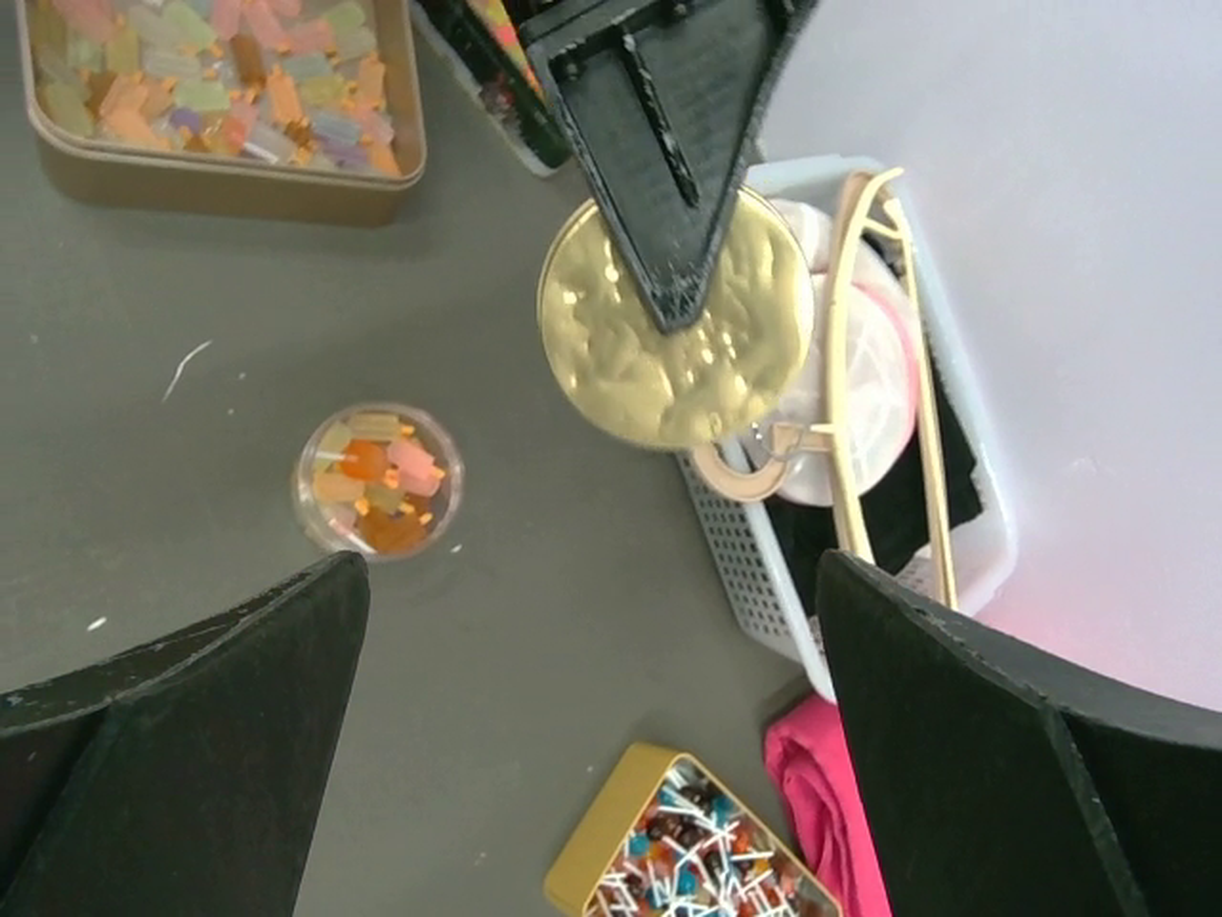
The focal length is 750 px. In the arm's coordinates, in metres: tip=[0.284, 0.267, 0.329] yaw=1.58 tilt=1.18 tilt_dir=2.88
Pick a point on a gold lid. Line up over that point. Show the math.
Gold lid: at (680, 390)
Going straight down, the gripper lands at: (281, 610)
Gap right in the image ≈ 0.059 m
Gap up in the image ≈ 0.060 m
Image right, in the arm's axes = (cos(yaw), sin(yaw)) = (cos(1.58), sin(1.58)) = (-0.009, 1.000)
Image up, in the arm's axes = (-sin(yaw), cos(yaw)) = (-1.000, -0.009)
Move = gap right × image right + gap up × image up = 0.059 × (-0.009, 1.000) + 0.060 × (-1.000, -0.009) = (-0.061, 0.058) m
Goal = tip + move = (0.284, 0.267) + (-0.061, 0.058) = (0.223, 0.325) m
Length of the move = √((-0.061)² + 0.058²) = 0.084 m
Lined up to begin with (within 0.02 m)? 0.084 ≥ 0.02, so no
